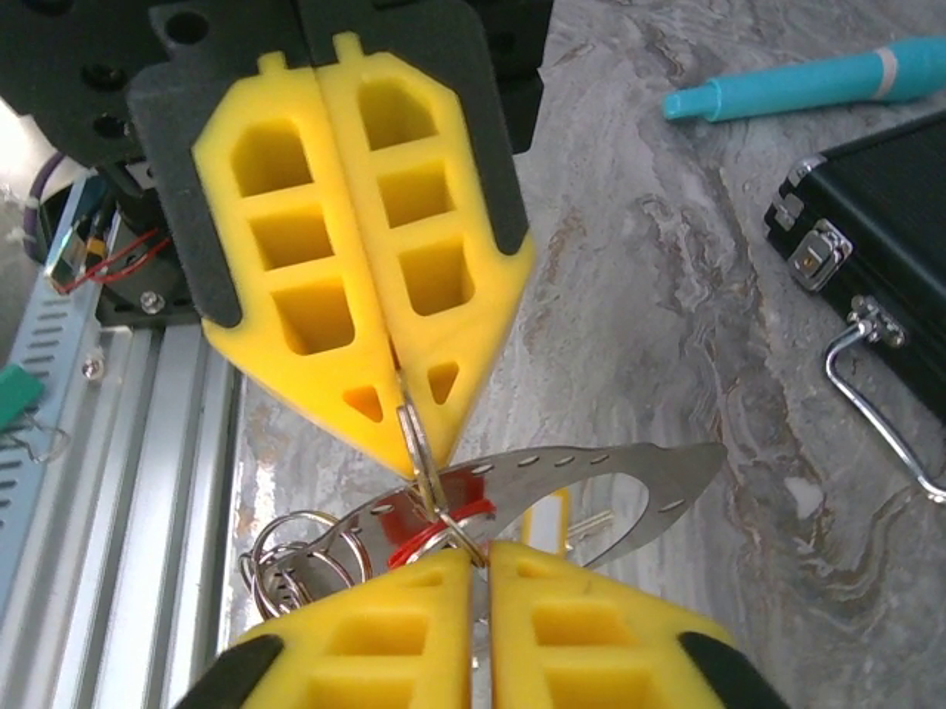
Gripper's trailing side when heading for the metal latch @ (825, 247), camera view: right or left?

left

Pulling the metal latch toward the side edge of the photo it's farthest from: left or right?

left

